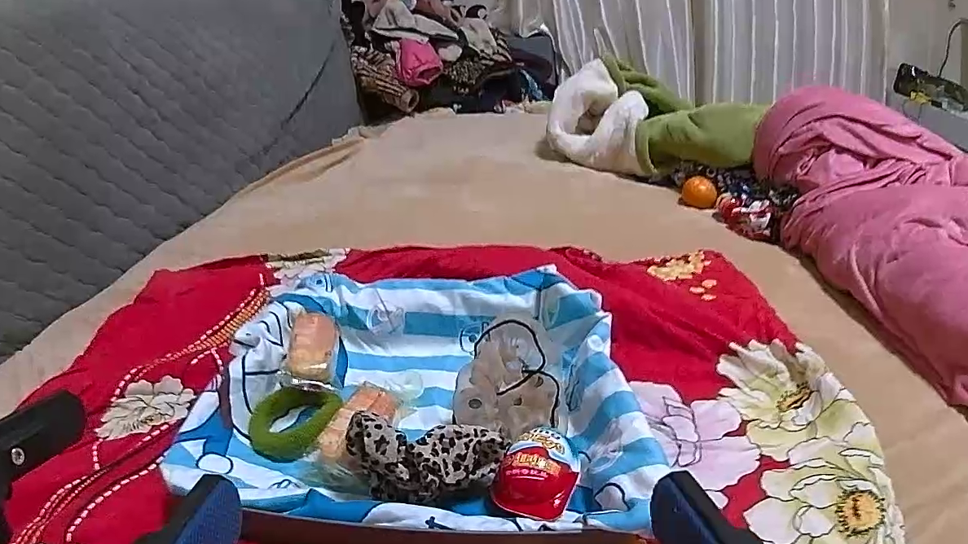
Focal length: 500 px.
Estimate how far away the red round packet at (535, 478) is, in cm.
30.4
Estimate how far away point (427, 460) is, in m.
0.282
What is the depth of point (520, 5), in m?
2.112
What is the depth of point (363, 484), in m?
0.332
